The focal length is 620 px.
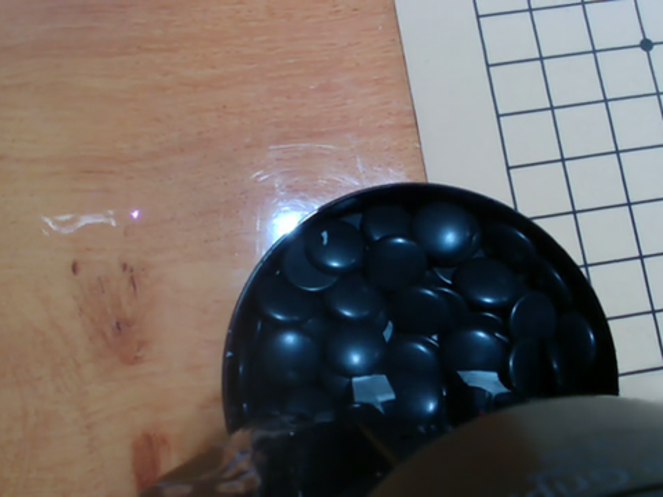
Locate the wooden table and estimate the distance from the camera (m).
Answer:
(140, 152), 0.256 m

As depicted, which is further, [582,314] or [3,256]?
[3,256]

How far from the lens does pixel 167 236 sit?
25.2cm

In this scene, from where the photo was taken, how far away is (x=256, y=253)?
25.4 centimetres

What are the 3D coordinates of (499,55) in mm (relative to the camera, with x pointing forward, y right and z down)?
(272, 72, -83)

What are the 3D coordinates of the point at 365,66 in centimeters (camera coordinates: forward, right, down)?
(26.8, 1.4, -7.8)

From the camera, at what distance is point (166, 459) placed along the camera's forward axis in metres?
0.24

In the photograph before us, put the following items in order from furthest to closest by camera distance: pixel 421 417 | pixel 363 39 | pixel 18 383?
1. pixel 363 39
2. pixel 18 383
3. pixel 421 417

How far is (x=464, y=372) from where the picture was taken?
21.6 cm

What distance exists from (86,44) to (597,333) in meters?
0.23

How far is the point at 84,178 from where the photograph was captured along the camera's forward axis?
253 millimetres

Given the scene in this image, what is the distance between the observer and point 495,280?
0.724 feet

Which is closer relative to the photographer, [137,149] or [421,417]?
[421,417]

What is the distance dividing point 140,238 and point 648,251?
0.21m

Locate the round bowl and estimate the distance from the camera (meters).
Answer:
(257, 297), 0.212 meters

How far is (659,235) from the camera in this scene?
0.27m

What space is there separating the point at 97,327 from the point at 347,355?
4.03 inches

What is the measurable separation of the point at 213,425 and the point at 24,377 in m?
0.08

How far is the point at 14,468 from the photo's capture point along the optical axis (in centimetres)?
23.5
